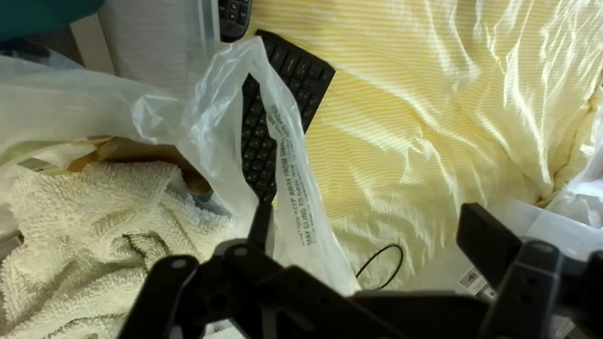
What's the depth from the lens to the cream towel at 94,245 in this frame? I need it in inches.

7.4 inches

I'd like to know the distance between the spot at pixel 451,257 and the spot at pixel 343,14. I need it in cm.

69.1 centimeters

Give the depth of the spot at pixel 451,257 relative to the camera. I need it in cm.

88.9 centimeters

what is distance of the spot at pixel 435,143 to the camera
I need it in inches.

27.6 inches

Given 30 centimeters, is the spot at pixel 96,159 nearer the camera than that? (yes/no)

yes

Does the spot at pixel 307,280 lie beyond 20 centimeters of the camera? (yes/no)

no

